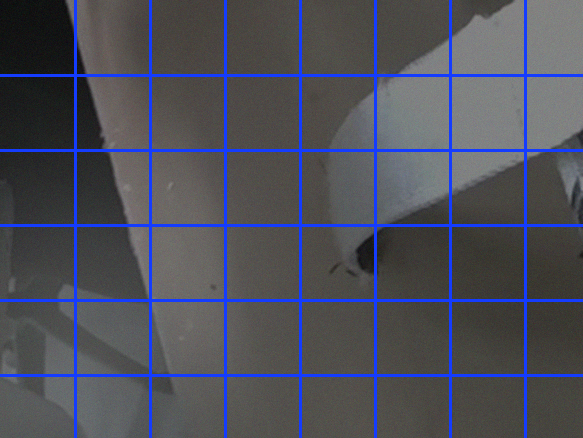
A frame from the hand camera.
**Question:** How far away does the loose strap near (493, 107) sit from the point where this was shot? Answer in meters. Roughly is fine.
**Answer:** 0.13

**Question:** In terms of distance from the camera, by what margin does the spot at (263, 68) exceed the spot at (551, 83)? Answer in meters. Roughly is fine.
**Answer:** 0.13

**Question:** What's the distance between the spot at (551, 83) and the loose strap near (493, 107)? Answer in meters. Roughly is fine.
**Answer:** 0.01

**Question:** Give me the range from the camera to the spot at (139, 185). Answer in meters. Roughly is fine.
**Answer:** 0.28

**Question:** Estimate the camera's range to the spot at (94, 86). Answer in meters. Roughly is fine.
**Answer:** 0.32

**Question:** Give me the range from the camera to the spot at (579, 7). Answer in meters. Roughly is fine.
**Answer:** 0.11

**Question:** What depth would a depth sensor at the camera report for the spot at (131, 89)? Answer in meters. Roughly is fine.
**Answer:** 0.30

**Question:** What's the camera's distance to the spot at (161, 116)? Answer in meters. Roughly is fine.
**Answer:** 0.28

